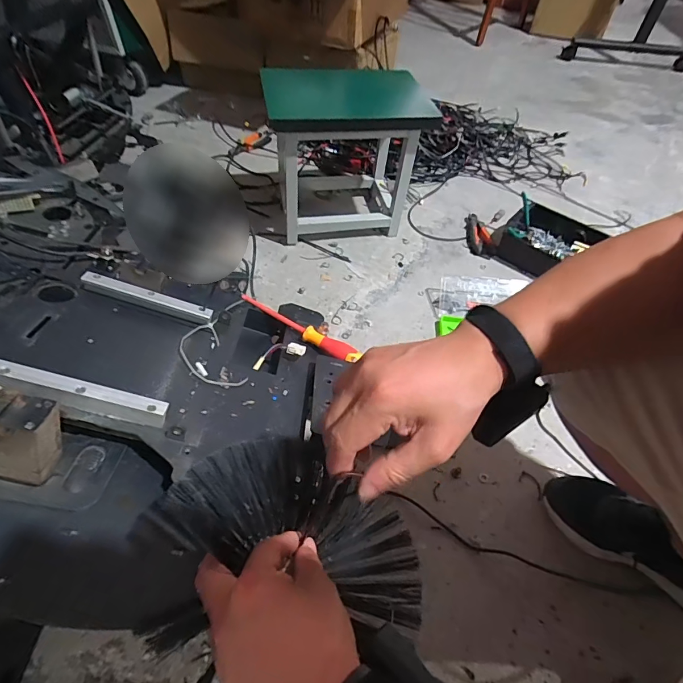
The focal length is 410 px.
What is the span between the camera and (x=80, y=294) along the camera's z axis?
582mm

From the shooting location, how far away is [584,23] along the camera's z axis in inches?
83.19

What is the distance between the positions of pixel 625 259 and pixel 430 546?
47.6 cm

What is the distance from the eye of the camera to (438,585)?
57.5 centimetres

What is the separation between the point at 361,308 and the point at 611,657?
2.219ft

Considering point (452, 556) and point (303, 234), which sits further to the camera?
point (303, 234)

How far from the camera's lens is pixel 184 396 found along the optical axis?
519 mm

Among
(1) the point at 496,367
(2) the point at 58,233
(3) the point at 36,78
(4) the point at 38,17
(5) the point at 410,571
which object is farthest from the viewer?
(4) the point at 38,17

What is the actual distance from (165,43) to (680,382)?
178.6 centimetres

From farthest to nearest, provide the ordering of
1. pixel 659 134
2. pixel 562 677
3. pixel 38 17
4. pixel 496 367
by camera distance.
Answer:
1. pixel 659 134
2. pixel 38 17
3. pixel 562 677
4. pixel 496 367

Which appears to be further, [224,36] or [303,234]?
[224,36]

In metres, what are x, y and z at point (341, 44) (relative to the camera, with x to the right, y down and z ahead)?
(-0.001, -0.839, 1.156)

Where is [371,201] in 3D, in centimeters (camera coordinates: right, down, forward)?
(8.3, -38.6, 112.9)

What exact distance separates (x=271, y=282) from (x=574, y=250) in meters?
0.748

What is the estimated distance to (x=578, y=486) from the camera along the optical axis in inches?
24.70

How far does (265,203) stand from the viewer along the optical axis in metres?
1.090

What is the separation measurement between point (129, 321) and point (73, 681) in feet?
1.479

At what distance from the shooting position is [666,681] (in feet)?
1.691

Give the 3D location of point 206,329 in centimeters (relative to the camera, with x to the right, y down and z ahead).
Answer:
(-20.7, -1.8, 62.6)

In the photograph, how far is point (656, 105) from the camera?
1676 millimetres

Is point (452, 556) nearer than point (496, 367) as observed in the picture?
No

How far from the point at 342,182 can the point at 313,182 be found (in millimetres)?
80

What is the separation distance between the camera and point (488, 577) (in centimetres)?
58.4
